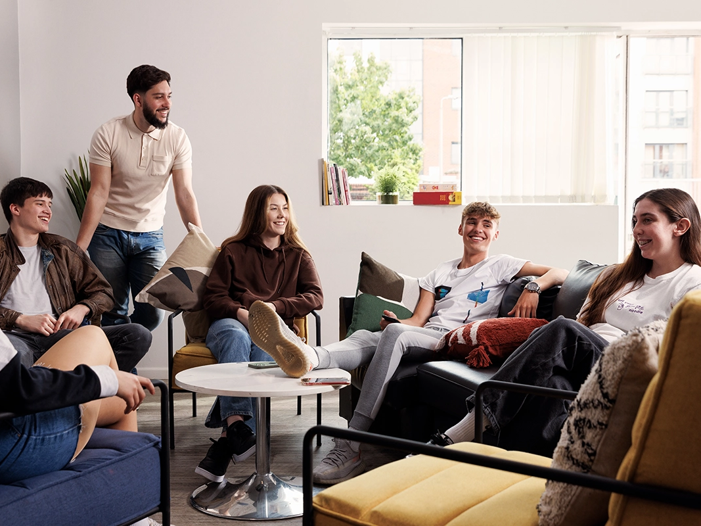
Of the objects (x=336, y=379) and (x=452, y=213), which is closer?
(x=336, y=379)

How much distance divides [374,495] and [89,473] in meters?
0.64

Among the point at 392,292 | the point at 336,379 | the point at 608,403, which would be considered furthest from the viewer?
the point at 392,292

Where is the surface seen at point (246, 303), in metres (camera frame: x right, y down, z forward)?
(-0.52, 0.20, 3.41)

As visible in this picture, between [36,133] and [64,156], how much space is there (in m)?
0.24

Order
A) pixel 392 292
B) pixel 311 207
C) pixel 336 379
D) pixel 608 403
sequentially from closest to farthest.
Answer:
pixel 608 403 → pixel 336 379 → pixel 392 292 → pixel 311 207

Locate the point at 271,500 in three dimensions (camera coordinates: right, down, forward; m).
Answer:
(-0.28, 0.85, 2.44)

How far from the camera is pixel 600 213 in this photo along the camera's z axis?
15.4 feet

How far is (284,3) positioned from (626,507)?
4162 mm

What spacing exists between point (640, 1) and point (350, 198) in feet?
7.59

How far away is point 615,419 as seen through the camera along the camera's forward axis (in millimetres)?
1090

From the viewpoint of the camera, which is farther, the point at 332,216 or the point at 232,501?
the point at 332,216

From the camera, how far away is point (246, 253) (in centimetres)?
358

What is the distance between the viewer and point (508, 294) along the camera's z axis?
3.35m

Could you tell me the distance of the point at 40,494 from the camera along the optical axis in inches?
54.6

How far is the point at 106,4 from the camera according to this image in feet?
14.7

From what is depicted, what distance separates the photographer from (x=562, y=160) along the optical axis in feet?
15.6

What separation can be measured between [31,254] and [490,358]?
204 cm

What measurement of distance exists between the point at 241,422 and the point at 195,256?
3.93 feet

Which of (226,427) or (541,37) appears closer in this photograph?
(226,427)

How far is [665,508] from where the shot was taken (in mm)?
1011

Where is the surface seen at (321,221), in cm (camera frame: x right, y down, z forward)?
(-20, -28, 461)

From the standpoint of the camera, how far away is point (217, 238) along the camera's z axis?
4.59 metres
